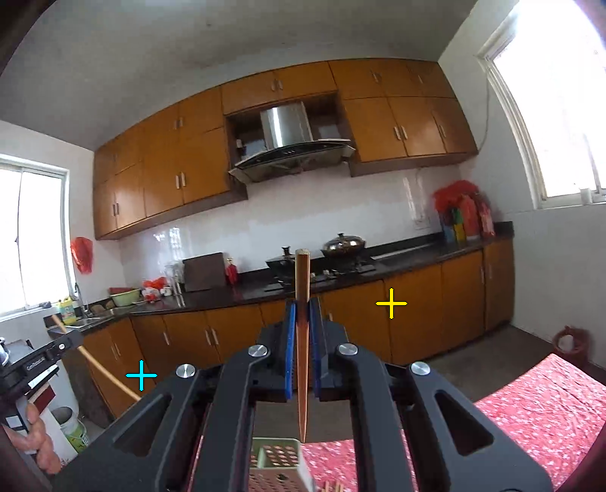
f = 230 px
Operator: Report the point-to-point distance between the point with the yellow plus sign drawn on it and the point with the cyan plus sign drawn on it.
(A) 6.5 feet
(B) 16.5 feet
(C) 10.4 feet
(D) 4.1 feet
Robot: A
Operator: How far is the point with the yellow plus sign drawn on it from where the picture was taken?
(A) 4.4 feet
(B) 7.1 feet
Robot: A
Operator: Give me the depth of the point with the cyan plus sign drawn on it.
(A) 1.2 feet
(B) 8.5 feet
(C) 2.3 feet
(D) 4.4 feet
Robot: D
